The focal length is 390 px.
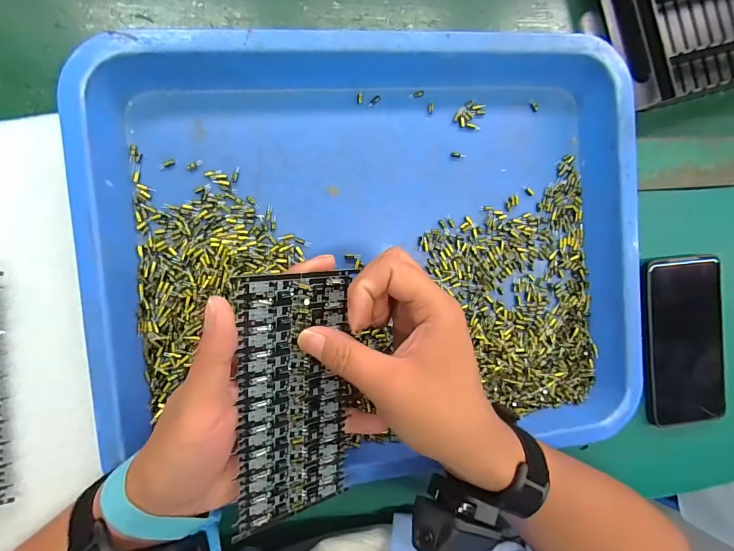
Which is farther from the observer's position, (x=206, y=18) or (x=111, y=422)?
(x=206, y=18)

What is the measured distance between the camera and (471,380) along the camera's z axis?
22.5 cm

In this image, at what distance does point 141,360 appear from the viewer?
0.974 ft

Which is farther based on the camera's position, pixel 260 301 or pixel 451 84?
pixel 451 84

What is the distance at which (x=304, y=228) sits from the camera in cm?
31.5

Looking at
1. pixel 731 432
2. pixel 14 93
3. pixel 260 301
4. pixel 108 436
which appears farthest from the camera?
pixel 731 432

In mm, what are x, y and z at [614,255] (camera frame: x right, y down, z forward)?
(215, -17, 335)

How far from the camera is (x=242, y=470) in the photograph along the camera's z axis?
0.233m

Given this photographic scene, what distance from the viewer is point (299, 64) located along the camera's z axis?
30.6 cm

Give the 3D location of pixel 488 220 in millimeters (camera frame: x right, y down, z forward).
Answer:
(107, -48, 340)

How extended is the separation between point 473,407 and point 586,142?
0.880 feet

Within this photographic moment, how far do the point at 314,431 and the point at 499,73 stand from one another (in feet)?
1.077

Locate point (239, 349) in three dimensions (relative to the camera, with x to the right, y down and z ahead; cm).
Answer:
(-7.3, 4.2, 21.9)

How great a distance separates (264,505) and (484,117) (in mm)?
343

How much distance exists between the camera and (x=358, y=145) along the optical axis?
1.058 feet

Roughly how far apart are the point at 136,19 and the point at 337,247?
0.244m

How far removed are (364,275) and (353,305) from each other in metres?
0.019

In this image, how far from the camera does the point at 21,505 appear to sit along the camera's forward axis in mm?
282

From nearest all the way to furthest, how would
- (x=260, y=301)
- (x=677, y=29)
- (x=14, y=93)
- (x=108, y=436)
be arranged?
1. (x=260, y=301)
2. (x=108, y=436)
3. (x=14, y=93)
4. (x=677, y=29)

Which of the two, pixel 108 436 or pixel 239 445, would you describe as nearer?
pixel 239 445

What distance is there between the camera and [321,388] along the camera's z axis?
0.258 meters

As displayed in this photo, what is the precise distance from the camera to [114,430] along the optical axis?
10.68 inches

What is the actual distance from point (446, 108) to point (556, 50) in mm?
95
